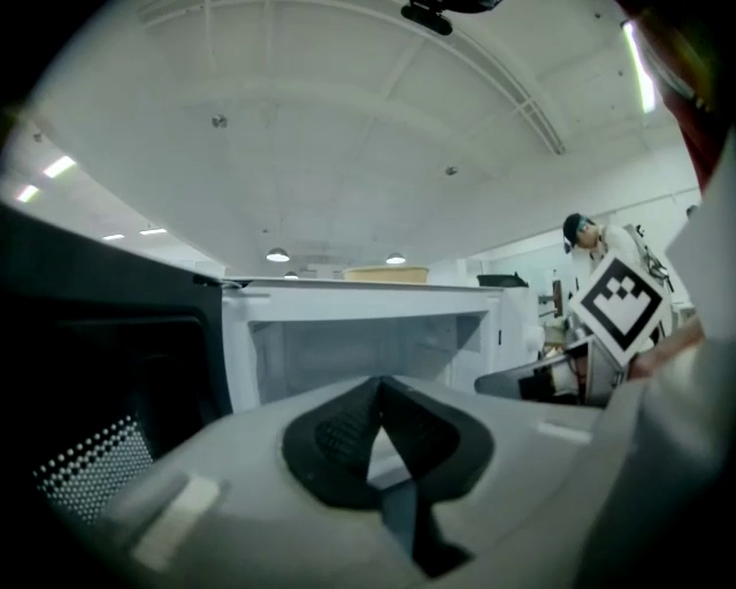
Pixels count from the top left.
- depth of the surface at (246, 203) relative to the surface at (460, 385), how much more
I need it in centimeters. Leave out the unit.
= 271
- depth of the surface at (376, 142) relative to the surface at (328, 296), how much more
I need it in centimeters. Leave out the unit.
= 205
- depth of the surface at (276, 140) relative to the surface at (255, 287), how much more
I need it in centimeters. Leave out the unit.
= 180
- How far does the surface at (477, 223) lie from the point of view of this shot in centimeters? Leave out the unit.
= 317
